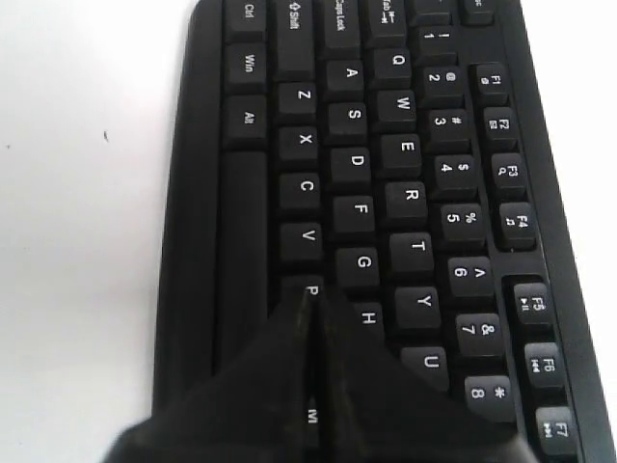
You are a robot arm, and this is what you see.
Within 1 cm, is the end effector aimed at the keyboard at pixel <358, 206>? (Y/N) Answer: N
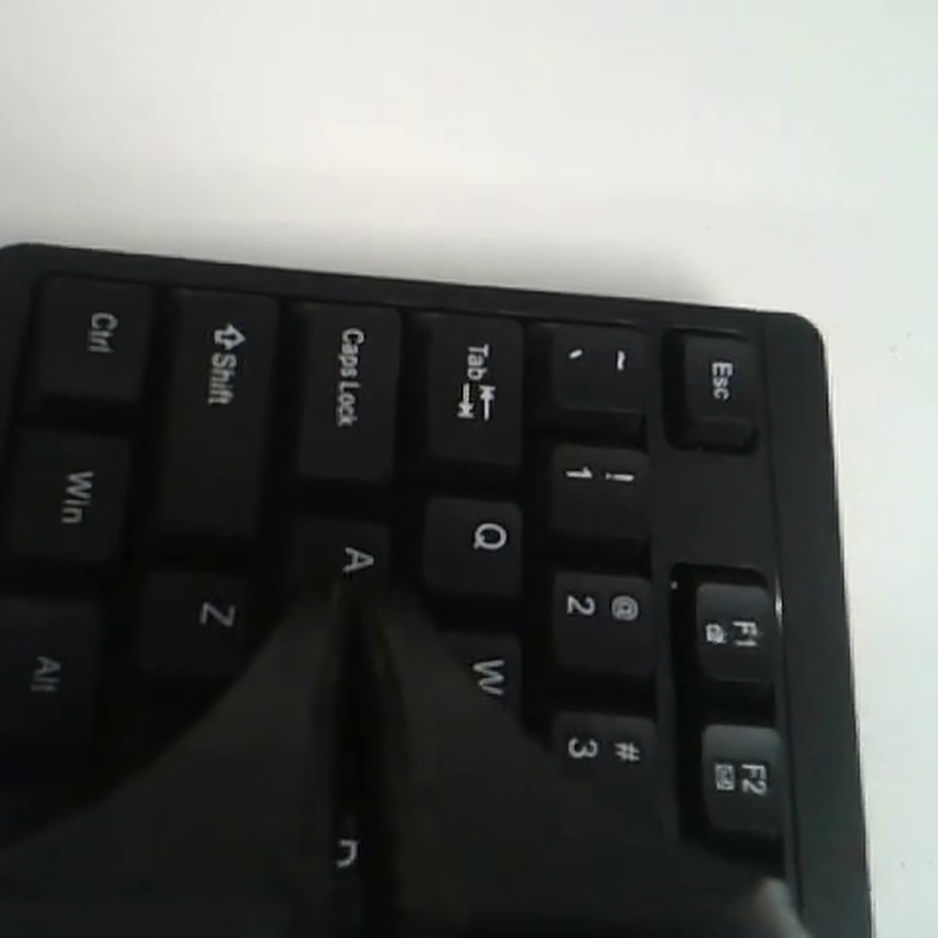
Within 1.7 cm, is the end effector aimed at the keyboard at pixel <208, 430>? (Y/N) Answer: N
